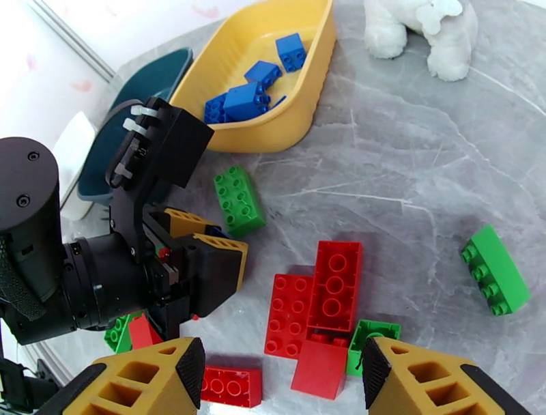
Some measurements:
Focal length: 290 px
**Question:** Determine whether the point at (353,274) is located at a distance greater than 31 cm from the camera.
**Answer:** No.

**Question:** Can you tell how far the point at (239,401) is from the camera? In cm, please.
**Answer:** Around 18.3 cm.

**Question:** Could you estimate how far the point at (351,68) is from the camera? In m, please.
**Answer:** Around 0.297 m.

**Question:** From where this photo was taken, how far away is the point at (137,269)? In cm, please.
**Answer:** Around 16.0 cm.

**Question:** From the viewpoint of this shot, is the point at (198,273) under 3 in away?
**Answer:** No.

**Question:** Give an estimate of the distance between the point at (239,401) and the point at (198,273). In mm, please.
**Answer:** Around 109 mm.

